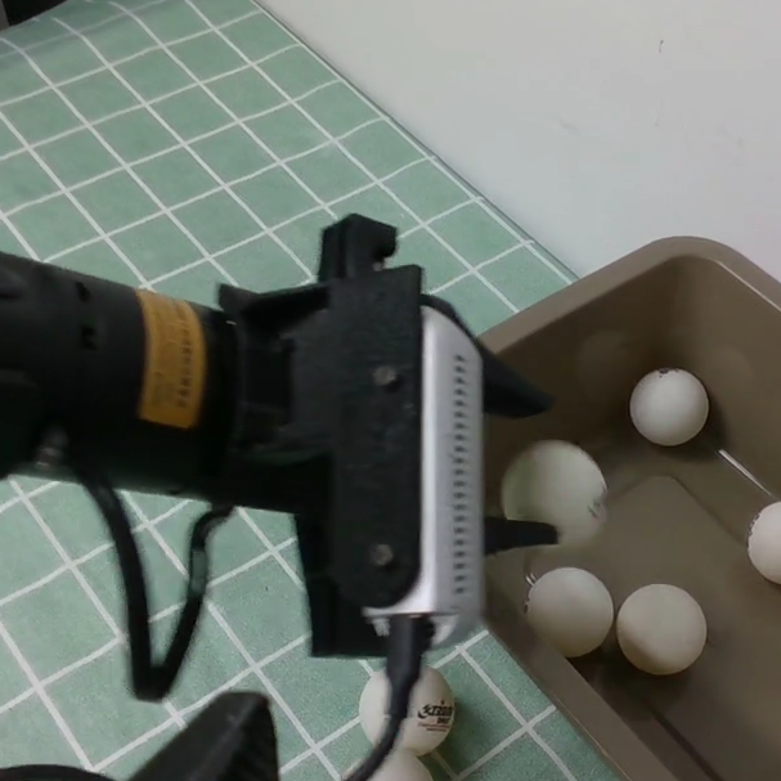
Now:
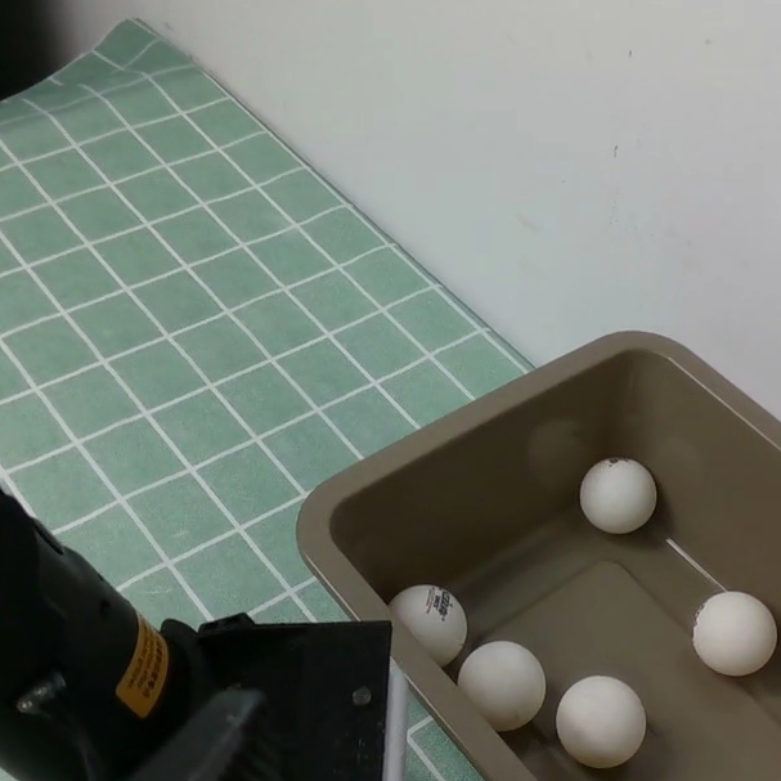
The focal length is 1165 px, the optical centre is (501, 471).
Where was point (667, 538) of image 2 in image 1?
[720, 449]
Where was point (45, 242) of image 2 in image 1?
[83, 165]
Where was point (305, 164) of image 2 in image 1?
[341, 76]
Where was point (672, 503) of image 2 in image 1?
[725, 414]
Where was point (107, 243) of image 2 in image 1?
[144, 164]
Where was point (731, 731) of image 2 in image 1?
out of view
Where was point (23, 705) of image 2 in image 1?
moved
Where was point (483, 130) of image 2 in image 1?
[523, 31]
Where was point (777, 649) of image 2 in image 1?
out of view
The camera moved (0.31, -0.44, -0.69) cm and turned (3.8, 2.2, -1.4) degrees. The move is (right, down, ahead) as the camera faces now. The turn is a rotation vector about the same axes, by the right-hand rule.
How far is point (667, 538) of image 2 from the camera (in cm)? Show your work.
Match in image 1: (720, 449)
Lens distortion: small
With the camera's turn undone = (720, 449) rotated by (-3.8, -2.2, 1.4) degrees = (674, 531)
Disparity in x = 674 - 667 = 7 px, too small to triangulate
Estimated depth ~ 63.8 cm
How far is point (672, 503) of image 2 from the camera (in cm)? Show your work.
Match in image 1: (725, 414)
Lens distortion: small
With the camera's turn undone = (725, 414) rotated by (-3.8, -2.2, 1.4) degrees = (679, 496)
Disparity in x = 679 - 672 = 7 px, too small to triangulate
Estimated depth ~ 62.9 cm
